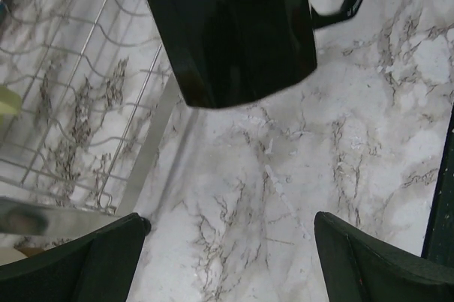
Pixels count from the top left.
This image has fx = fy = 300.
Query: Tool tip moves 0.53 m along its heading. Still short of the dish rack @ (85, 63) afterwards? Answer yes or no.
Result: No.
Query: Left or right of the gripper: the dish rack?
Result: left
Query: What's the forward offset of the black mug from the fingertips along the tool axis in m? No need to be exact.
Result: 0.05
